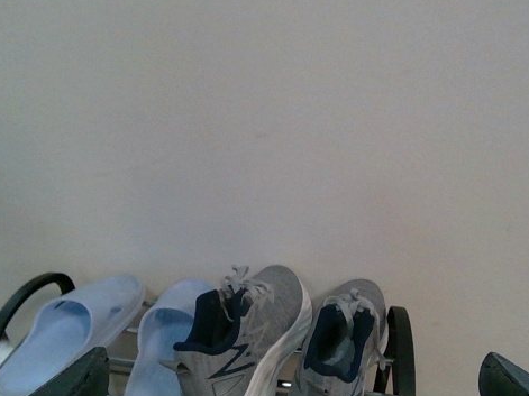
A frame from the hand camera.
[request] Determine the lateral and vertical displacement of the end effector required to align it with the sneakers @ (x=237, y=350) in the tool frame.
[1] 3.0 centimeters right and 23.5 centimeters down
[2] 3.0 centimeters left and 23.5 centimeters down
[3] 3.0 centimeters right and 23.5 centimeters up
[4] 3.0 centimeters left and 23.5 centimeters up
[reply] [2]
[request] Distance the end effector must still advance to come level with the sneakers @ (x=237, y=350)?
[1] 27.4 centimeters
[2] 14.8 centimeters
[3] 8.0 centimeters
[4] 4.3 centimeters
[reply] [1]
